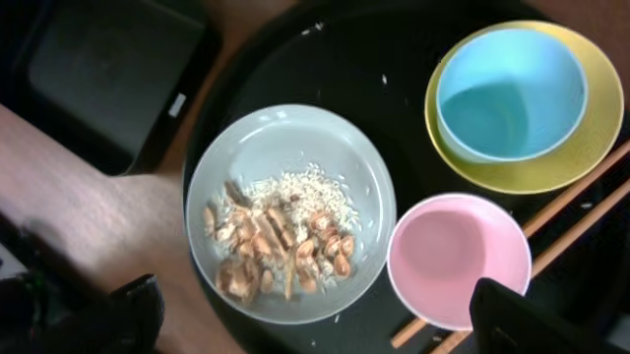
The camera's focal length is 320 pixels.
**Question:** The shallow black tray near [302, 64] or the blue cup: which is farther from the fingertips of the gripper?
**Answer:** The shallow black tray

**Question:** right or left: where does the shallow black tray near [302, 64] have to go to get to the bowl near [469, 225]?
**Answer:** Right

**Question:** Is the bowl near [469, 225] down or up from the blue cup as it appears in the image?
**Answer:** Down

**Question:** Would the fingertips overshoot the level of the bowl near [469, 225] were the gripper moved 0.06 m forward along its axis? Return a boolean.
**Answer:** False

